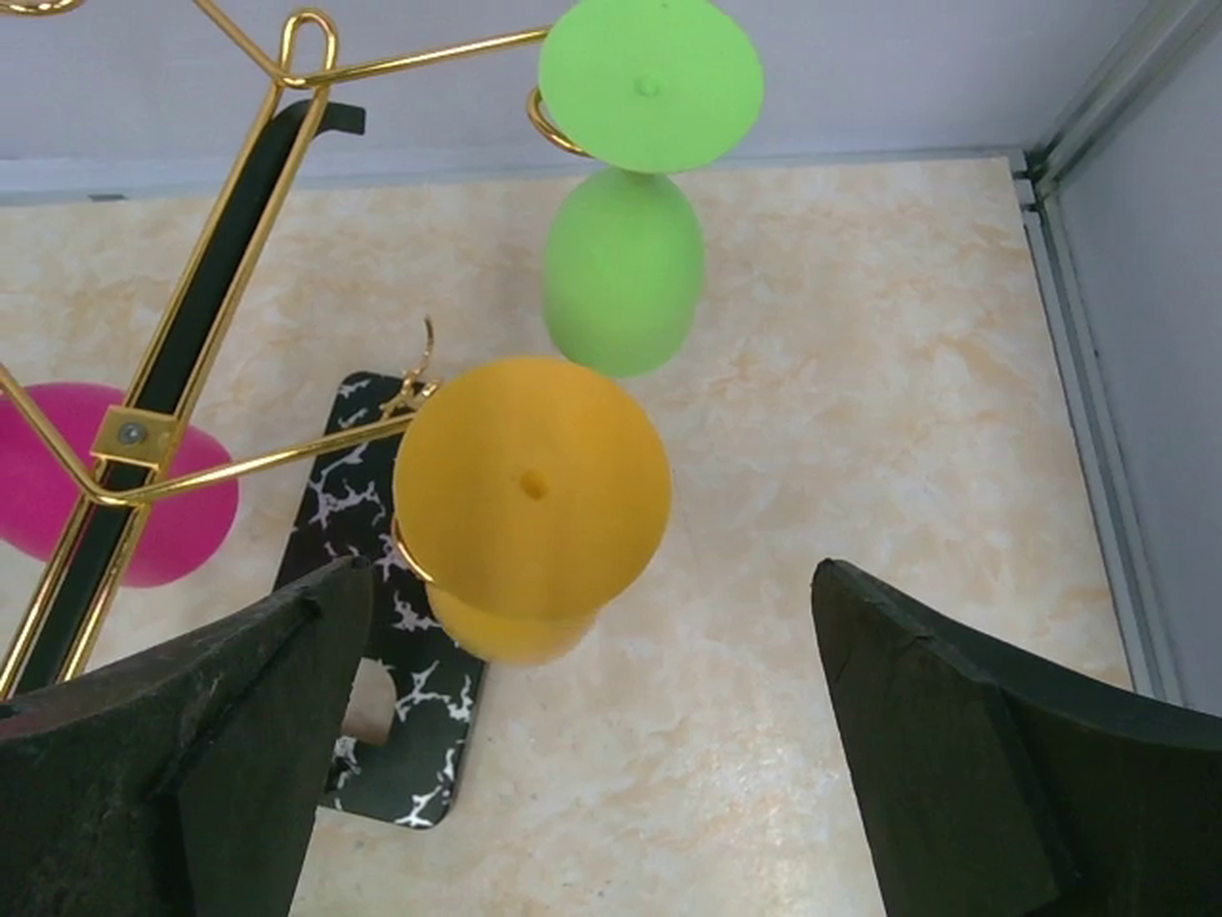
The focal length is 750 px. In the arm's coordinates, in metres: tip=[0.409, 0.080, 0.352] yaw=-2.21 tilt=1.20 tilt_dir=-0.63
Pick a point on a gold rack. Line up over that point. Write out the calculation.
Gold rack: at (155, 449)
Going straight down, the gripper lands at: (596, 603)
Error right in the picture ≈ -0.126 m
Error up in the picture ≈ 0.042 m
Picture right, in the arm's axes = (cos(yaw), sin(yaw)) = (cos(-2.21), sin(-2.21)) = (-0.597, -0.803)
Picture up, in the arm's axes = (-sin(yaw), cos(yaw)) = (0.803, -0.597)
Move = error right × picture right + error up × picture up = -0.126 × (-0.597, -0.803) + 0.042 × (0.803, -0.597) = (0.109, 0.076) m
Target = tip + move = (0.409, 0.080) + (0.109, 0.076) = (0.518, 0.156) m
Length of the move = √(0.109² + 0.076²) = 0.133 m
Already lined up (within 0.02 m)? 0.133 ≥ 0.02, so no
